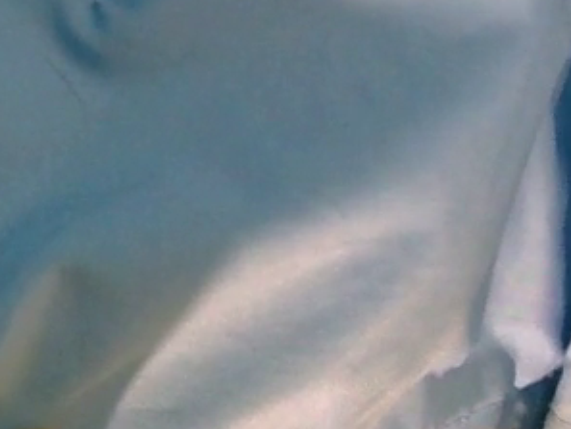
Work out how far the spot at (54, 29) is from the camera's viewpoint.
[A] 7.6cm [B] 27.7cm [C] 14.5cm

[A] 7.6cm

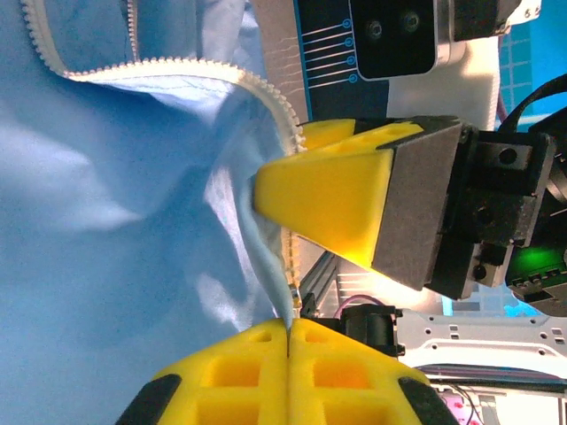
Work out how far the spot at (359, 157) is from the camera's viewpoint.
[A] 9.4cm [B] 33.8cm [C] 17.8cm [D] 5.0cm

[A] 9.4cm

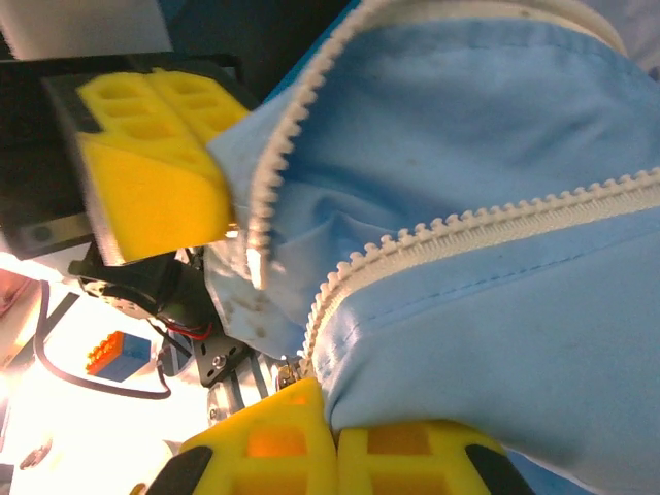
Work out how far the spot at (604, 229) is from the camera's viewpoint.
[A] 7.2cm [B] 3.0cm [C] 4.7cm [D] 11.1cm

[A] 7.2cm

